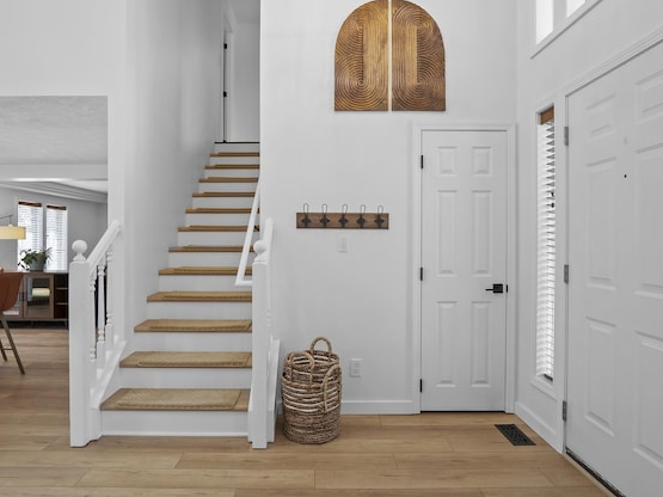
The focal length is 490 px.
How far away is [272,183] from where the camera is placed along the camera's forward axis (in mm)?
3369

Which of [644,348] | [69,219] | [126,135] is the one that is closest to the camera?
[644,348]

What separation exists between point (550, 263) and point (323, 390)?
62.1 inches

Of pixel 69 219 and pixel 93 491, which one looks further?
pixel 69 219

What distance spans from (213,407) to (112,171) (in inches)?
65.3

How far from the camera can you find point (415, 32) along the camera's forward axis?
11.1 ft

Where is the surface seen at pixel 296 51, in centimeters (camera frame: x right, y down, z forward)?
(-24, -135, 338)

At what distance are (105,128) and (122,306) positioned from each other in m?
2.06

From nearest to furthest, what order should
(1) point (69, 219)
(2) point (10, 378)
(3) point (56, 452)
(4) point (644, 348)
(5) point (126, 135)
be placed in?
(4) point (644, 348) → (3) point (56, 452) → (5) point (126, 135) → (2) point (10, 378) → (1) point (69, 219)

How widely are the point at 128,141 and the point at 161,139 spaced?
2.11 feet

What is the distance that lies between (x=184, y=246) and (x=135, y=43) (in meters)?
1.65

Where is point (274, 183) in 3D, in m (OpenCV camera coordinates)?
(-0.40, -0.45, 3.37)

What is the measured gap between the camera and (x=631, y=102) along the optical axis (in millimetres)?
2235

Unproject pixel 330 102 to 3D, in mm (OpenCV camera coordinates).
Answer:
(-10, -1010, 3393)

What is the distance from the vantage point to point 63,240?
952 cm

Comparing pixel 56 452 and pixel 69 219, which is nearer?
pixel 56 452

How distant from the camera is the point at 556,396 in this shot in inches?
112

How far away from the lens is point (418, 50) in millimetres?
3403

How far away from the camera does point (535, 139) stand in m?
3.13

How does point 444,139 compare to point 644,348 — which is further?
point 444,139

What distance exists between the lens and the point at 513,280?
336 cm

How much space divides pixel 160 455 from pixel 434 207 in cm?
227

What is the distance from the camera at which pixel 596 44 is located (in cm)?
249
